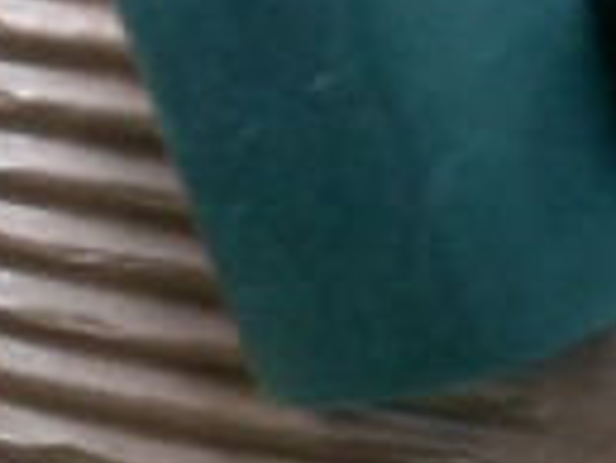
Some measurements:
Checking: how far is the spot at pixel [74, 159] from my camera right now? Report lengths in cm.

6.2 cm.

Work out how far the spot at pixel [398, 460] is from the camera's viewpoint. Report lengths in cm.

6.7 cm.

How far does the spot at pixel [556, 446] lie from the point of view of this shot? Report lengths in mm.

74 mm.

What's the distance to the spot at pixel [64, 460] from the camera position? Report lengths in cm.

6.3 cm.

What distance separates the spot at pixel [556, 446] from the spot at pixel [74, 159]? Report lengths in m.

0.038 m.

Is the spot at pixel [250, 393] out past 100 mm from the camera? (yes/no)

No.

